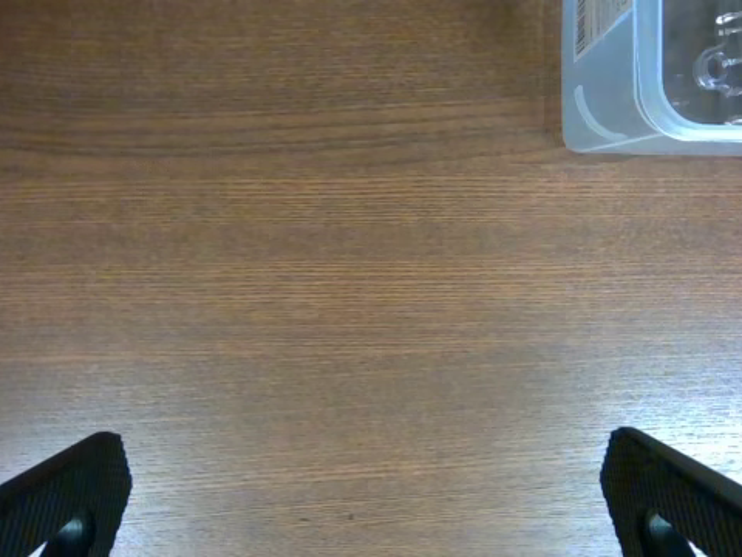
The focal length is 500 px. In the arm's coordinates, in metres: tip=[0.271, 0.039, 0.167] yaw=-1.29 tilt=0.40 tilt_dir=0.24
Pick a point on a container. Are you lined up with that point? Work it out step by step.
Container: pixel (702, 76)
Going straight down, the gripper lands at: (361, 324)
Offset right in the image: about 0.183 m
Offset up in the image: about 0.138 m
Image right, in the arm's axes = (cos(yaw), sin(yaw)) = (cos(-1.29), sin(-1.29)) = (0.277, -0.961)
Image up, in the arm's axes = (-sin(yaw), cos(yaw)) = (0.961, 0.277)
Move = offset right * image right + offset up * image up = 0.183 * (0.277, -0.961) + 0.138 * (0.961, 0.277) = (0.183, -0.138) m
Goal = tip + move = (0.271, 0.039) + (0.183, -0.138) = (0.454, -0.099) m
Distance to move = sqrt(0.183^2 + (-0.138)^2) = 0.229 m
Lined up (within 0.02 m)? 0.229 >= 0.02, so no
